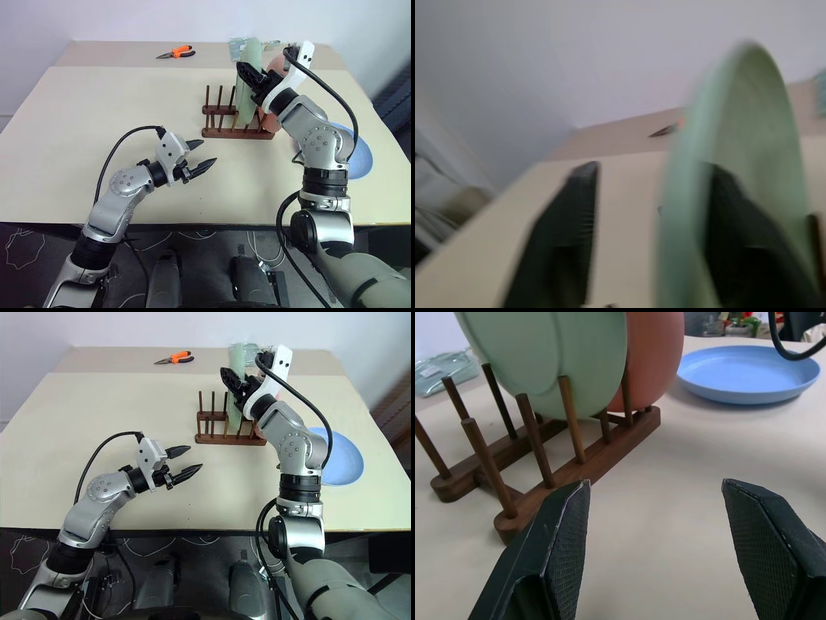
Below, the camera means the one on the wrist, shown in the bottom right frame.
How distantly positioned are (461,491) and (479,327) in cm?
14.5

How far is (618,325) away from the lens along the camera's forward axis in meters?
0.18

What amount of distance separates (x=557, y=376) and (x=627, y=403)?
0.251ft

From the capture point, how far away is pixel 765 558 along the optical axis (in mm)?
70

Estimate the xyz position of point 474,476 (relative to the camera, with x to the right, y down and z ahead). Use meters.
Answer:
(-0.135, 0.010, 0.266)

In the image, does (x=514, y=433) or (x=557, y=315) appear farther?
(x=514, y=433)

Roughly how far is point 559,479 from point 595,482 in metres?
0.04

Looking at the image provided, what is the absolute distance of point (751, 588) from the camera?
0.08m

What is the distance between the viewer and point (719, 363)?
47.7 centimetres

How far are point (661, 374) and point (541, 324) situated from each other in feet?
0.37

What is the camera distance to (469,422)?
0.17 m

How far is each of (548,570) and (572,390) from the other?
18.1 centimetres

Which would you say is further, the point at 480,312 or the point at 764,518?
the point at 480,312

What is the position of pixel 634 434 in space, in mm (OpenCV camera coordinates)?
(14, -33, 295)

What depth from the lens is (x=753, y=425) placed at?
315 mm

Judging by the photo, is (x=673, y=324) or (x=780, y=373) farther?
(x=780, y=373)

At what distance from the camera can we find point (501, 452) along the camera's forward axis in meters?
0.29

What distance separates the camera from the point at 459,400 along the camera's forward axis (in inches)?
9.96

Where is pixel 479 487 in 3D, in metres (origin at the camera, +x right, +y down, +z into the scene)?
(-0.138, 0.021, 0.282)

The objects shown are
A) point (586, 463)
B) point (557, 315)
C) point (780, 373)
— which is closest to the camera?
point (557, 315)

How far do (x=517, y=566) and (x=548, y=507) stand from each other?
0.02m

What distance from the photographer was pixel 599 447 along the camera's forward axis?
27.2 centimetres

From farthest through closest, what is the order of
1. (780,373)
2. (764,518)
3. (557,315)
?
(780,373)
(557,315)
(764,518)
